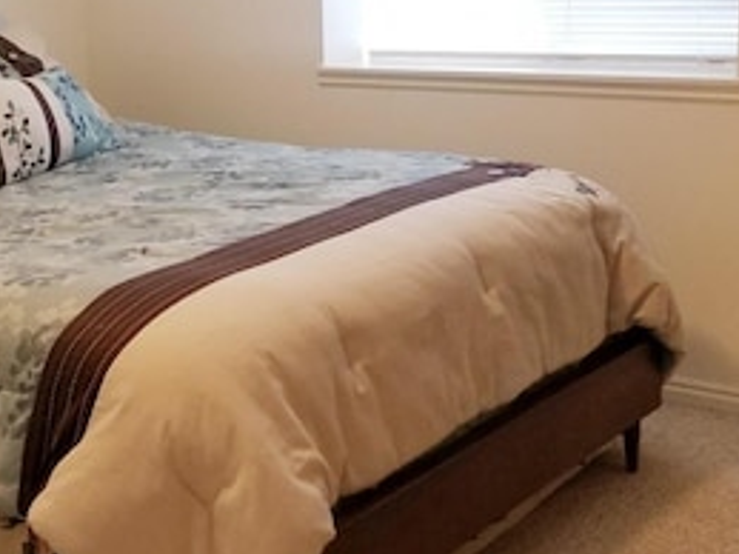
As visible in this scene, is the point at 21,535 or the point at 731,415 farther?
the point at 731,415

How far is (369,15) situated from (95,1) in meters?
0.92

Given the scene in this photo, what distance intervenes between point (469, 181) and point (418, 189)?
130 millimetres

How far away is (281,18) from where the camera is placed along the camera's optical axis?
12.6 feet

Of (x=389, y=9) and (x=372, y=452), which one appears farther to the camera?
(x=389, y=9)

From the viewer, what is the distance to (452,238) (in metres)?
2.36

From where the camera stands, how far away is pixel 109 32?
13.8ft

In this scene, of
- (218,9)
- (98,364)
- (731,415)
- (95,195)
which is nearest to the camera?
(98,364)

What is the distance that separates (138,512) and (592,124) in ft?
6.38

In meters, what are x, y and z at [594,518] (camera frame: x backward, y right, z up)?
(-2.76, 0.44, -0.48)

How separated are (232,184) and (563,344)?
780mm

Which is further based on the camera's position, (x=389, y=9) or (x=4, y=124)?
(x=389, y=9)

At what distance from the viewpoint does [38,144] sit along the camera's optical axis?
9.92 ft

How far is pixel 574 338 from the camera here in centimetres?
262

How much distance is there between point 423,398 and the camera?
2.18 meters

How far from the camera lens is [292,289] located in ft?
6.63

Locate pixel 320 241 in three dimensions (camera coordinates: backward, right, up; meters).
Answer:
(-2.29, -0.08, 0.06)

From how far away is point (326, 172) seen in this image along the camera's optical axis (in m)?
2.92

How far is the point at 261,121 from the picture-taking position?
155 inches

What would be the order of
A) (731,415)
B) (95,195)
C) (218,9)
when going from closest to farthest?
(95,195) < (731,415) < (218,9)

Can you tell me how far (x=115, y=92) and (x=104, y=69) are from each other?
8cm

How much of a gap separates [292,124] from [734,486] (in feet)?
5.34

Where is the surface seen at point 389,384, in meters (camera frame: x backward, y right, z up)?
(-2.11, 0.03, -0.16)
